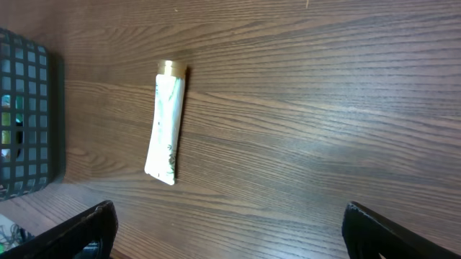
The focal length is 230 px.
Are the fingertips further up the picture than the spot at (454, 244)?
yes

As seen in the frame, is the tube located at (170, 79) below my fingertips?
no

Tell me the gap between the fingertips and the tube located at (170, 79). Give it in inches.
roughly 12.9 in

